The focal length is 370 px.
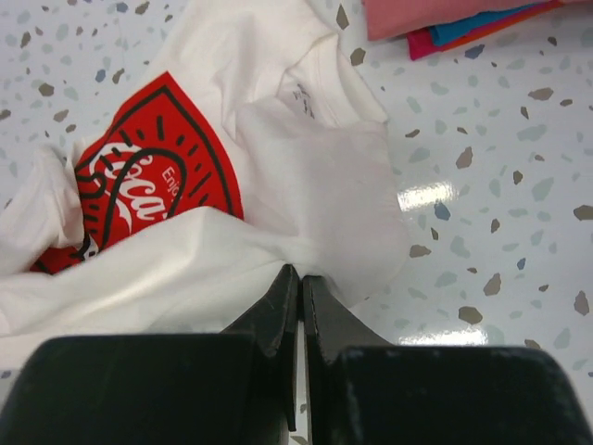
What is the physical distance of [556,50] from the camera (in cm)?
33.2

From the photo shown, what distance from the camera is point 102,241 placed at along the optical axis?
38.3cm

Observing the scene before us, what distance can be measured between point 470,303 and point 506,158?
0.450ft

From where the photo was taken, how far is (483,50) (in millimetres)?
342

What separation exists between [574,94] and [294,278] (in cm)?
35.0

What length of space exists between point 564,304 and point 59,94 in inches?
22.29

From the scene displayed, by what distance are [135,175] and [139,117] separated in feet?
0.206

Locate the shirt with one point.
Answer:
[306, 185]

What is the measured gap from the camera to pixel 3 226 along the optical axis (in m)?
0.388

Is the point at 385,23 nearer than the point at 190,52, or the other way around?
the point at 385,23

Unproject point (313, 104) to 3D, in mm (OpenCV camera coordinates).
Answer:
(9, -115, 337)

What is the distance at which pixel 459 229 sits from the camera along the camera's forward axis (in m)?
0.337

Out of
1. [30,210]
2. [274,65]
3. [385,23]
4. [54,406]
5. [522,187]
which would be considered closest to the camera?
[54,406]

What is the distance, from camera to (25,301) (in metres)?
0.294

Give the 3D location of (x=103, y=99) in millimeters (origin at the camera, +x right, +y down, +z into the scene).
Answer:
(-225, -144, 405)

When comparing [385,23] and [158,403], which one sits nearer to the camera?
[158,403]

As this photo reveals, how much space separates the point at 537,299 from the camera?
0.322 metres

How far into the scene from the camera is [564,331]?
317 mm
